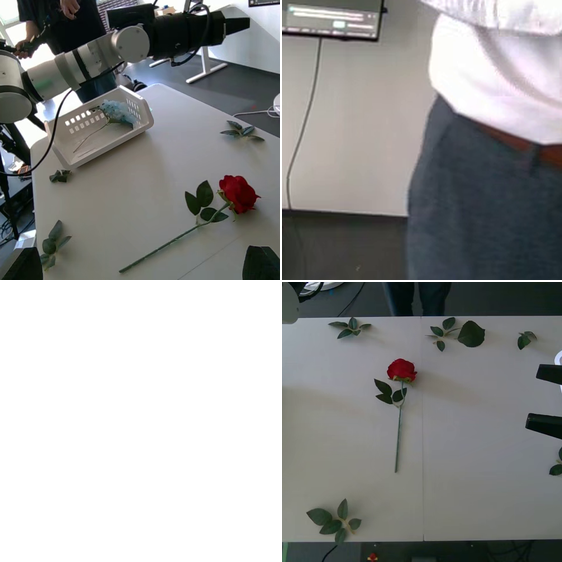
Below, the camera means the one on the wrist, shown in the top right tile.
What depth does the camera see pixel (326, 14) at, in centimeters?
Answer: Looks like 149.4 centimeters.
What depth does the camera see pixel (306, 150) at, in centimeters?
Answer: Looks like 190.3 centimeters.
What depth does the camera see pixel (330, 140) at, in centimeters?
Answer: Looks like 189.1 centimeters.
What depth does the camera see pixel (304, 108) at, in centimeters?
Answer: Looks like 181.9 centimeters.
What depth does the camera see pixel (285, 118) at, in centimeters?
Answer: Looks like 183.0 centimeters.
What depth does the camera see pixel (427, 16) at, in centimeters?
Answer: Looks like 170.9 centimeters.
